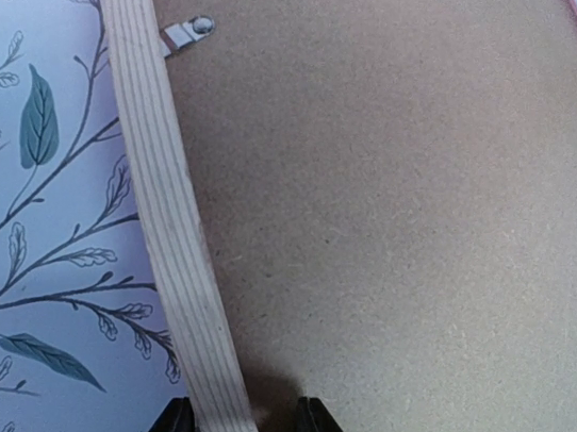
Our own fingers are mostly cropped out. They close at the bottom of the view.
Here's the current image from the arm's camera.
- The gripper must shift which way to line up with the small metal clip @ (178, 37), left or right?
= left
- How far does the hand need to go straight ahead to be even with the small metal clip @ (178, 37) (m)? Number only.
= 0.052
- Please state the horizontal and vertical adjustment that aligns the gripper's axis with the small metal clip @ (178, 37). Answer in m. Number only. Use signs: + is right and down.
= -0.021, -0.097
